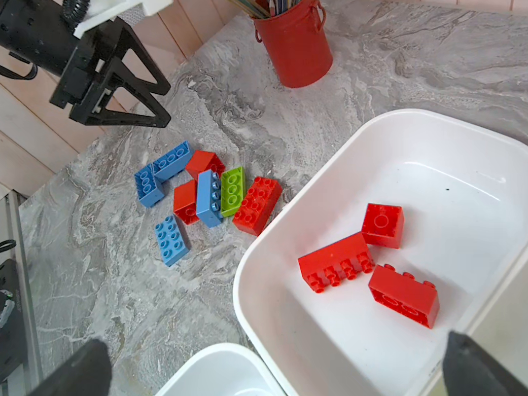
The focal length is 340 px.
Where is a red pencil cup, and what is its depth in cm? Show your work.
Pixel: (295, 43)
Opposite edges: (285, 12), (318, 79)
Size in the image = √((318 - 285)² + (79 - 12)²) = 75 px
Physical size ≈ 10.9 cm
Distance = focal length × physical size / size in the image = 340 × 10.9 / 75 = 49.4 cm
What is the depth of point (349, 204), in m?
0.359
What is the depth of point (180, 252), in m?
0.417
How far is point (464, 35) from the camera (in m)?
0.457
